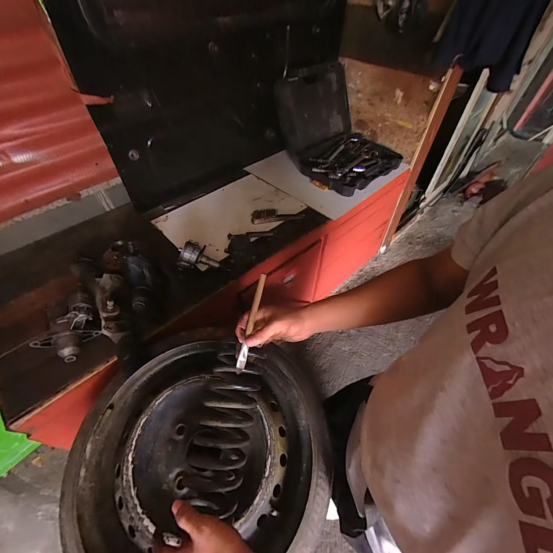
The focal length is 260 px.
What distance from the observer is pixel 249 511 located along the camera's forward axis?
0.414 meters

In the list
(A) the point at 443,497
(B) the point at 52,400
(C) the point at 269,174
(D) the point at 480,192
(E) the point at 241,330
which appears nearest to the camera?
(A) the point at 443,497

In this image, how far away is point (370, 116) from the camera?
1317 millimetres

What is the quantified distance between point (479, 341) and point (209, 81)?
50.37 inches

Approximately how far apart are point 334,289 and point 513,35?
1211 mm

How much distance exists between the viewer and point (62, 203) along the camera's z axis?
927 mm

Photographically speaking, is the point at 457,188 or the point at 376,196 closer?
the point at 376,196

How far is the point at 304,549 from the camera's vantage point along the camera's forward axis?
1.681 ft

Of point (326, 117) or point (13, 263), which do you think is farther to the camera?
point (326, 117)

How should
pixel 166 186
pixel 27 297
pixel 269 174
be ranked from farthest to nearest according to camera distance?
1. pixel 269 174
2. pixel 166 186
3. pixel 27 297

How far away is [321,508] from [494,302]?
570 mm

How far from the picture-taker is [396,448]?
0.298m

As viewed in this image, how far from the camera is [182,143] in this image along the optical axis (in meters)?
1.063

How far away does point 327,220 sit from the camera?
1050mm

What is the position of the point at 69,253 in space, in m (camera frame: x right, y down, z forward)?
(-0.733, -0.080, 0.933)

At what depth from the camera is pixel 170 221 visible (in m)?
1.015

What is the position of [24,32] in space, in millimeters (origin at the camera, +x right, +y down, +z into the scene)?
(-617, -598, 647)

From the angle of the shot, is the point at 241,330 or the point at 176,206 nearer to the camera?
the point at 241,330

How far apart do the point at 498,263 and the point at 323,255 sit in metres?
1.030

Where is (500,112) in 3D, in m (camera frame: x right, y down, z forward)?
(1.598, -1.172, 1.883)

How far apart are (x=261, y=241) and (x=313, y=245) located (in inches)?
9.23

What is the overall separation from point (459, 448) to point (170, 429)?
457mm

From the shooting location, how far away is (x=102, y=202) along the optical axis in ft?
3.460
